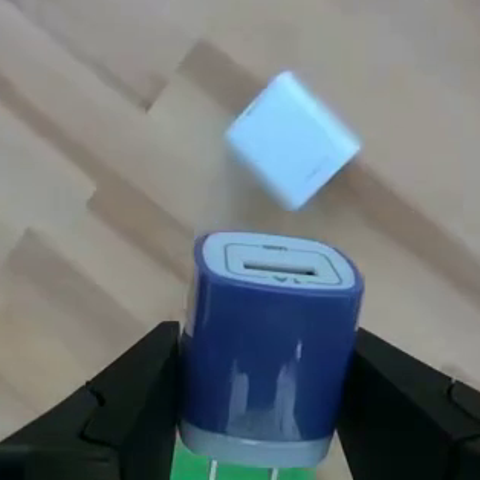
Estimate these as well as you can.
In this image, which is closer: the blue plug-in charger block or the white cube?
the blue plug-in charger block
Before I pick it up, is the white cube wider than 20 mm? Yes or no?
yes
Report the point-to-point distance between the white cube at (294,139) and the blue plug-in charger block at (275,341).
around 137 mm
